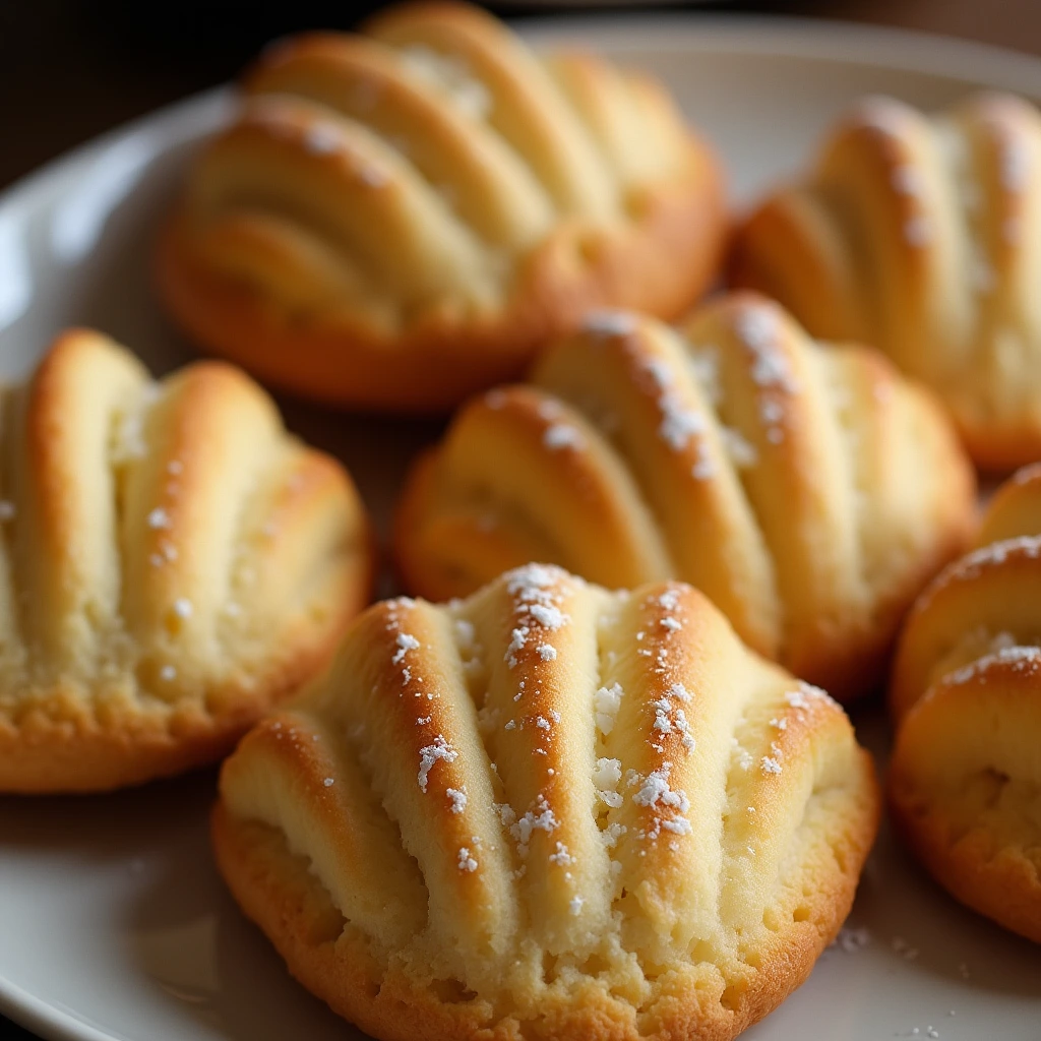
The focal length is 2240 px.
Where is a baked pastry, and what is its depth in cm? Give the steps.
Position in the image: (707, 481)
Edges: (428, 456), (973, 506)
Size in pixels = √((973 − 428)² + (506 − 456)²) = 547 px
Physical size ≈ 6.5 cm
Depth = focal length × physical size / size in pixels = 2240 × 6.5 / 547 = 26.6 cm
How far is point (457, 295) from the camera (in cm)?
29.6
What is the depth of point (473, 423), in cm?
27.6
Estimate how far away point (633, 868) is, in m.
0.219
